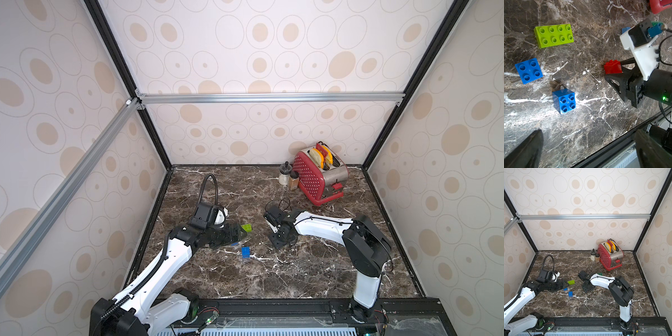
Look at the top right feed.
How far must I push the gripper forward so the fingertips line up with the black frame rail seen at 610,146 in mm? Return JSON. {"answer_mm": 145}
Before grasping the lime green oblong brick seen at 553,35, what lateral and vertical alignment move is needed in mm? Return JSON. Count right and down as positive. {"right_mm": -60, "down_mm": -63}
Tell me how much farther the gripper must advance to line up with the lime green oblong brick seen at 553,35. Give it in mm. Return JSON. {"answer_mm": 133}
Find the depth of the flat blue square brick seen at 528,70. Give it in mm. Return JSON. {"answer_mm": 168}
